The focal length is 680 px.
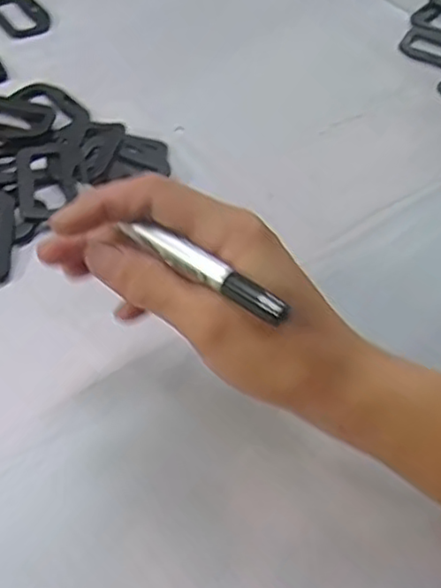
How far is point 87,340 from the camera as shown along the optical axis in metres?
0.347

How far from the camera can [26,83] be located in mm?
471

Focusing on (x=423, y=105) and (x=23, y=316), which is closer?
(x=23, y=316)

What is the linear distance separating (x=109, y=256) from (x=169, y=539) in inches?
4.75

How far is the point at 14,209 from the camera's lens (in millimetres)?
389

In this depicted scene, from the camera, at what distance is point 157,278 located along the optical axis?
0.855 feet

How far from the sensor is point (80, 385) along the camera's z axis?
330 millimetres

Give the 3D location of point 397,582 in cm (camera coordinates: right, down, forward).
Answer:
(7.2, 11.7, 29.2)

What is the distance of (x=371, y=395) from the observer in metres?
0.257

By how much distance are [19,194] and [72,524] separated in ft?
0.645

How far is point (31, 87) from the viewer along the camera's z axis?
1.543 feet

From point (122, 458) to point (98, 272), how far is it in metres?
0.092

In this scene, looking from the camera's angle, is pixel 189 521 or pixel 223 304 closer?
pixel 223 304

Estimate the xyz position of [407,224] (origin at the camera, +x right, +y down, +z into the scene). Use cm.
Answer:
(11.9, -4.5, 43.7)

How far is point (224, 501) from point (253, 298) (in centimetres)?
10.7

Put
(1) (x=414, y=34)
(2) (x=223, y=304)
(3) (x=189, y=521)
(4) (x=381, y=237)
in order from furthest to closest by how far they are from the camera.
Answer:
(1) (x=414, y=34)
(4) (x=381, y=237)
(3) (x=189, y=521)
(2) (x=223, y=304)

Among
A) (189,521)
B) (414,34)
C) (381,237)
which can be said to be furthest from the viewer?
(414,34)

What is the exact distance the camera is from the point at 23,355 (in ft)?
1.107

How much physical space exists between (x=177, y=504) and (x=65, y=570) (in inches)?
2.05

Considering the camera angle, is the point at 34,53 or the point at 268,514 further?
the point at 34,53

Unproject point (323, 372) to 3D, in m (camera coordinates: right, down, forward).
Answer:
(0.037, 0.028, 0.254)

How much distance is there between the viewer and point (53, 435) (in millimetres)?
311

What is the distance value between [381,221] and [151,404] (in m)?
0.206
